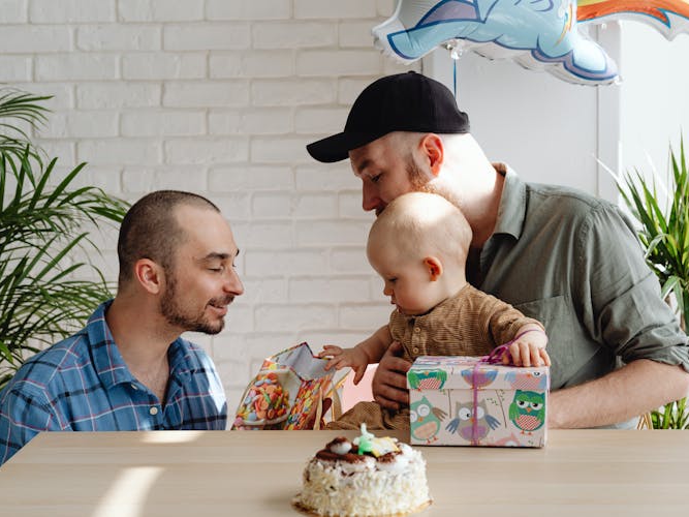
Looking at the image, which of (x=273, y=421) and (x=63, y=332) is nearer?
(x=273, y=421)

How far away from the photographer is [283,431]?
1.56 meters

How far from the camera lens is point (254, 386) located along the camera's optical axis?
204cm

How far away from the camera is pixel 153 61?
370 cm

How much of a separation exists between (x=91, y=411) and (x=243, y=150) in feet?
6.01

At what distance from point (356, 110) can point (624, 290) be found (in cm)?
66

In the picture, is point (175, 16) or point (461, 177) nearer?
point (461, 177)

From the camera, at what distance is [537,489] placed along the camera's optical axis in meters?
1.24

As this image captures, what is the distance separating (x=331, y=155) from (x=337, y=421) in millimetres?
541

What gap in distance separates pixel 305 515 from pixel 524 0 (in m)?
1.49

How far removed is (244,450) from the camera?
4.75 feet

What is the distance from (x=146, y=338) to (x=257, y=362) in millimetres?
1559

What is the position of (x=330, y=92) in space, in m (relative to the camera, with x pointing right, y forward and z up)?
(-0.05, 3.65, 0.61)

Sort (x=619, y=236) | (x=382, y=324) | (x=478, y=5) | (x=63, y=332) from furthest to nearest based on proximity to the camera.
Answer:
(x=382, y=324) > (x=63, y=332) > (x=478, y=5) > (x=619, y=236)

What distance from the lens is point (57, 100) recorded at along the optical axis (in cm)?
373

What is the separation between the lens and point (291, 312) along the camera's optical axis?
12.1 ft

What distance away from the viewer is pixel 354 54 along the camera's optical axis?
3640 mm

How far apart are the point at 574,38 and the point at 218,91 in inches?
62.8

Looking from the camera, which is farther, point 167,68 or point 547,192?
point 167,68

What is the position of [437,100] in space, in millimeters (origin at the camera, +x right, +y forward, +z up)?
(192, 2034, 326)

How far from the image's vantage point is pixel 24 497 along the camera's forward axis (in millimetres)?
1241

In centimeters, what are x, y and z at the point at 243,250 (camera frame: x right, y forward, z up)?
(-38, 371, 3)

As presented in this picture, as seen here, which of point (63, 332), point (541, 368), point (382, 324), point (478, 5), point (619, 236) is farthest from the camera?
point (382, 324)
